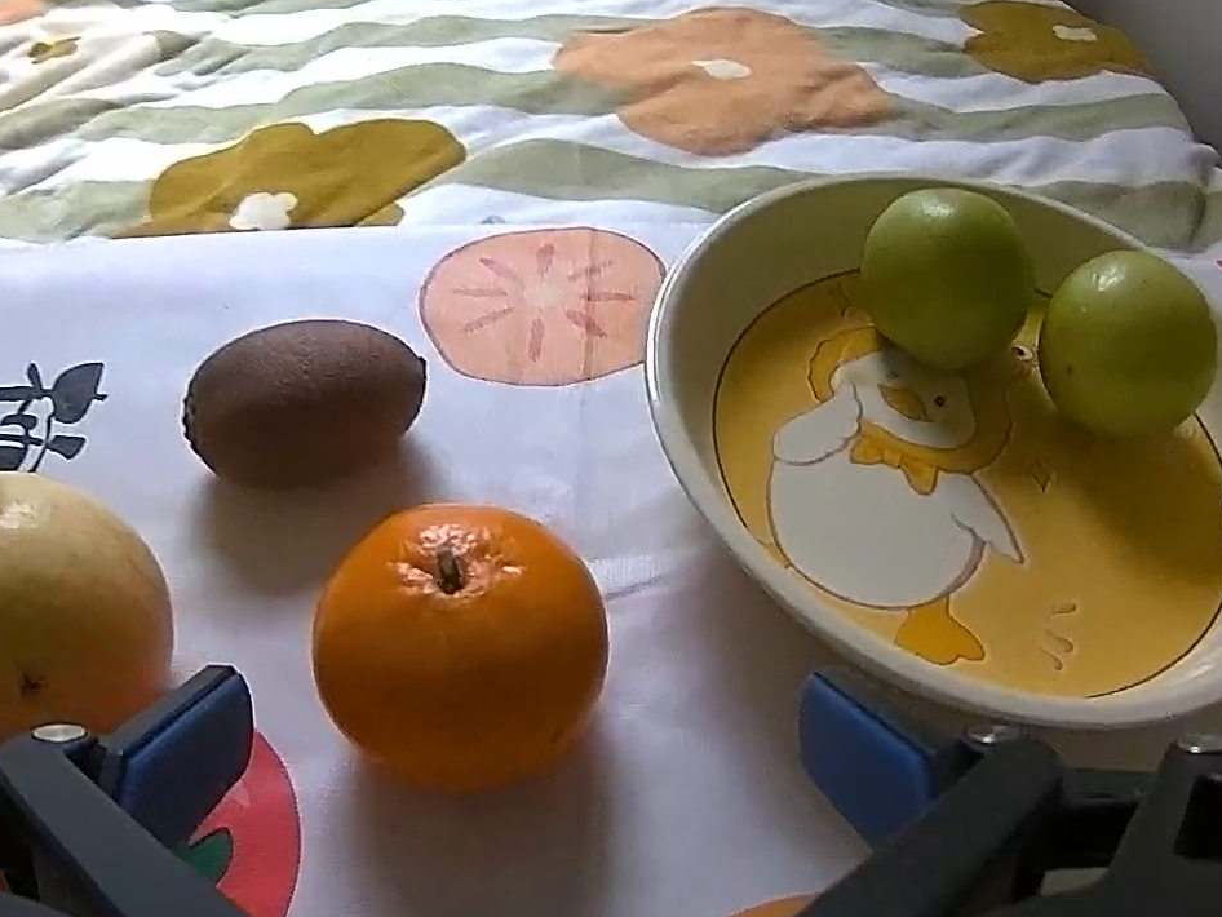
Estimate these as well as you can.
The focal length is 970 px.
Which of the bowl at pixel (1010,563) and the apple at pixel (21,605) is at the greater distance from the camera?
The bowl is further.
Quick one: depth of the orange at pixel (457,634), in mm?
Maybe 180 mm.
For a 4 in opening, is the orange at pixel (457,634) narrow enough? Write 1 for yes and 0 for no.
1
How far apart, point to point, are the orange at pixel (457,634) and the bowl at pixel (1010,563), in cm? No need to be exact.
Around 15 cm, point to point.
